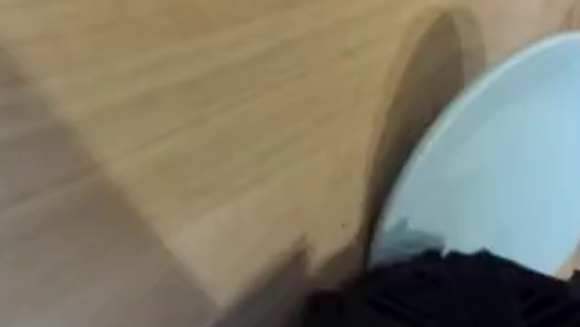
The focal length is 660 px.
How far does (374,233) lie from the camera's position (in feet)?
0.571

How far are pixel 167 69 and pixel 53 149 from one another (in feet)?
0.072

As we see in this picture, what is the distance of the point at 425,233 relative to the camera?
186mm

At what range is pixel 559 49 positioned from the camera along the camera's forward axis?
0.595 ft

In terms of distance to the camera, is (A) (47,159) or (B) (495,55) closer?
(A) (47,159)

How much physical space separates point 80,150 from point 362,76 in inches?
3.24

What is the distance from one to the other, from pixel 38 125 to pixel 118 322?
35mm

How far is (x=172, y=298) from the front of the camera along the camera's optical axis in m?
0.108

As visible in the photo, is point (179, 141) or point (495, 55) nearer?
point (179, 141)

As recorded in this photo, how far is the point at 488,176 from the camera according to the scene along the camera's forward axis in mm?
192

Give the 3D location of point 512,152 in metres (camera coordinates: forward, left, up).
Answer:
(0.192, -0.064, 0.003)

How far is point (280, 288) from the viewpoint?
5.49 inches

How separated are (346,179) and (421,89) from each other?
4.1cm

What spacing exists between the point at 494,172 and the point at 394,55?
52 mm

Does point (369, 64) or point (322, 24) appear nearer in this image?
point (322, 24)

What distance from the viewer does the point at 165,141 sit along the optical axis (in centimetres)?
9.9

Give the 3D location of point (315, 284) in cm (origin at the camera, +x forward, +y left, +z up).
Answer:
(15.8, -0.6, -3.0)

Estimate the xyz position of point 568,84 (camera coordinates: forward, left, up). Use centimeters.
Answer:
(19.0, -7.9, 2.2)

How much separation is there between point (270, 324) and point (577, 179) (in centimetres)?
12.1

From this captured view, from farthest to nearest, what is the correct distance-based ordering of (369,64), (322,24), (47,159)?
(369,64) > (322,24) > (47,159)

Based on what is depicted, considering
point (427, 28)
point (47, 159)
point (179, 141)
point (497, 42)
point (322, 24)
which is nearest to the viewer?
point (47, 159)

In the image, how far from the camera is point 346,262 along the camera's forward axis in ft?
0.545

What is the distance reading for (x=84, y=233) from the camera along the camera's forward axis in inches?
3.47
